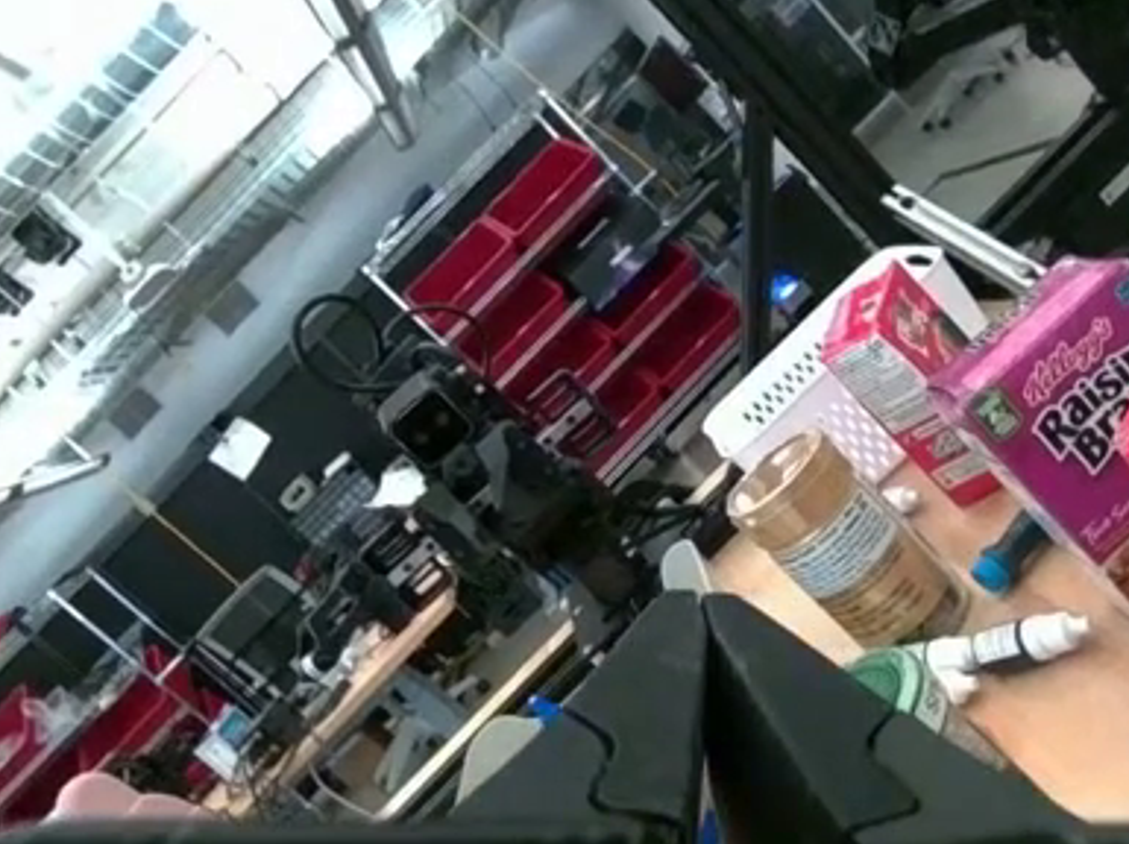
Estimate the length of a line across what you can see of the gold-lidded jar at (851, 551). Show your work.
Real size ~ 5.3 cm
Endpoints: (809, 594), (892, 511)
Apparent size = sqrt((892 - 809)**2 + (594 - 511)**2) = 117 px
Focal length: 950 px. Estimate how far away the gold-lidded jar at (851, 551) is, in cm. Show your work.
Depth = focal length * real size / apparent size = 950 * 5.3 / 117 = 43.0 cm
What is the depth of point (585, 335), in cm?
425.2
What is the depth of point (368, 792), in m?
3.749
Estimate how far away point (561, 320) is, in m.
4.189
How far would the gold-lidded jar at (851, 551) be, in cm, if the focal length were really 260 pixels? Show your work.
Depth = focal length * real size / apparent size = 260 * 5.3 / 117 = 11.8 cm
